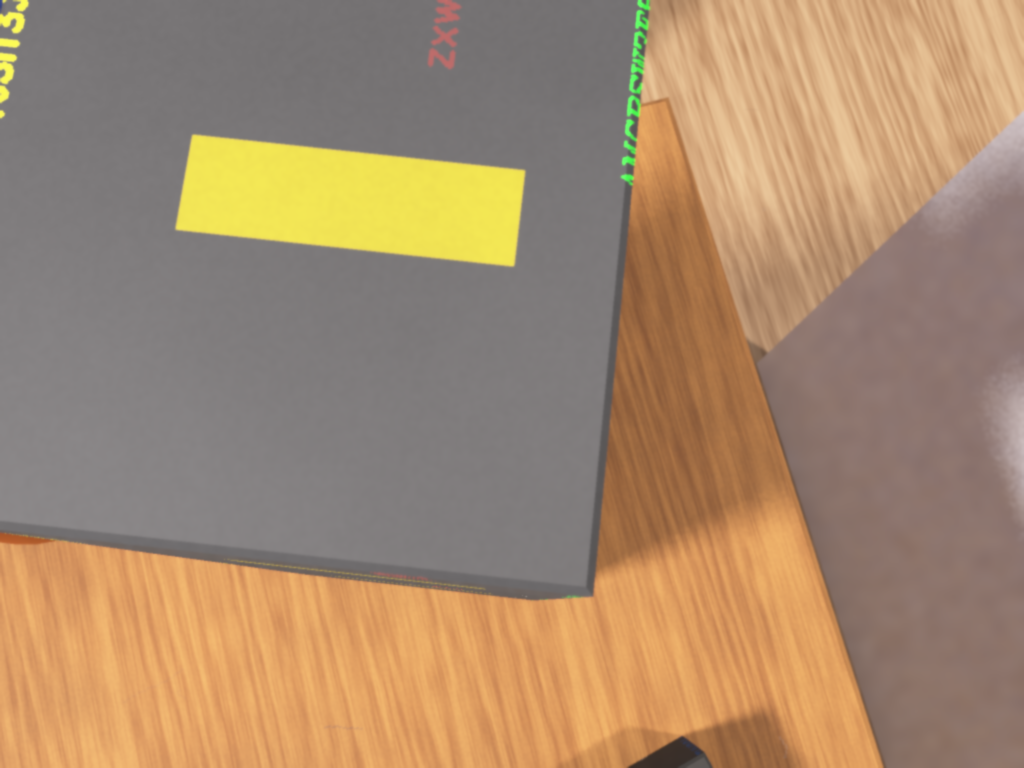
In this picture, how far from the camera is pixel (682, 739), in metres?

0.300 metres

Camera distance of pixel (201, 119), in metres?

0.108 metres

What's the camera's distance to pixel (77, 69), in metres?

0.109 metres

Would you say pixel (321, 56) lies more than 0.2 metres from where the camera is? Answer yes or no.

no

Calculate the distance from pixel (201, 119) to pixel (517, 381). Report lengths in metres.

0.040 metres

Would you say pixel (499, 15) lies more than 0.16 metres from where the camera is? Answer yes or no.

no

